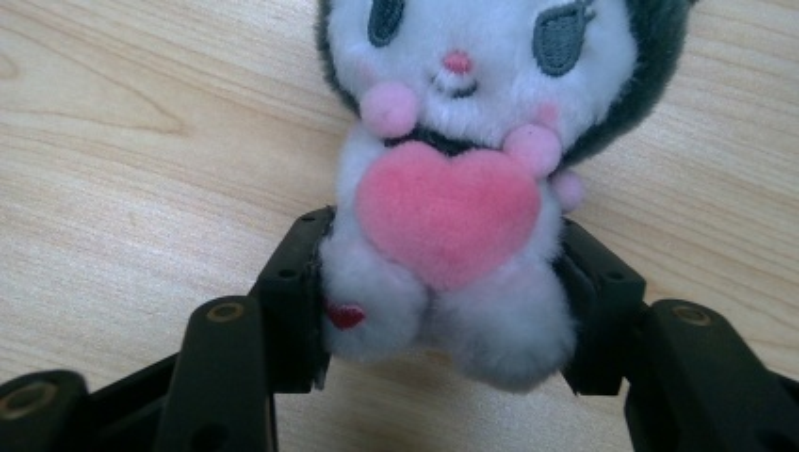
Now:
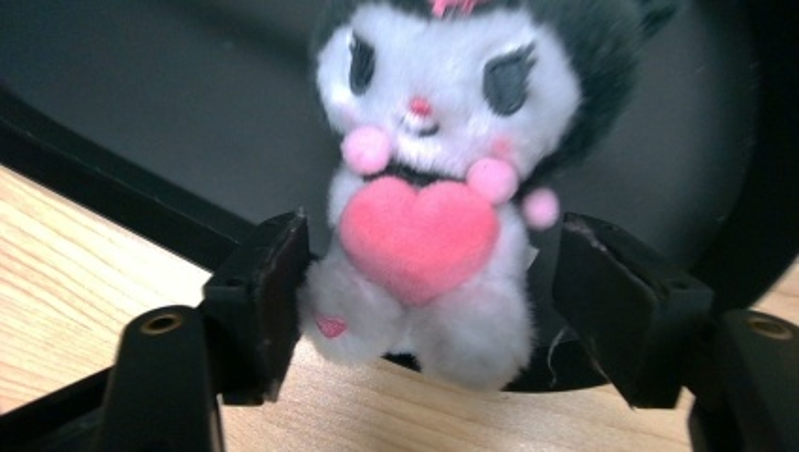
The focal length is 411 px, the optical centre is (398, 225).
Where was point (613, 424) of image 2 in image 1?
out of view
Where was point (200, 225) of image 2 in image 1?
out of view
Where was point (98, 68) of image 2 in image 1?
out of view
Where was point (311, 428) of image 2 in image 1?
out of view
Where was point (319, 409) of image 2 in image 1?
out of view
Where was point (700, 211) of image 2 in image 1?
out of view
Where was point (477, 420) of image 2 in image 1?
out of view
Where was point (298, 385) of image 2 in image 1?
out of view
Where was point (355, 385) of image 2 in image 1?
out of view
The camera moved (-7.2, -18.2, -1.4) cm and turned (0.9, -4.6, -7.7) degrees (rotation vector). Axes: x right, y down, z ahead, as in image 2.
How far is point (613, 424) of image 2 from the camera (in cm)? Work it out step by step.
Match in image 1: out of view, so can't triangulate
Depth: about 12.8 cm
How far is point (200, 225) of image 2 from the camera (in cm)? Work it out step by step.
Match in image 1: out of view, so can't triangulate
Depth: about 13.2 cm
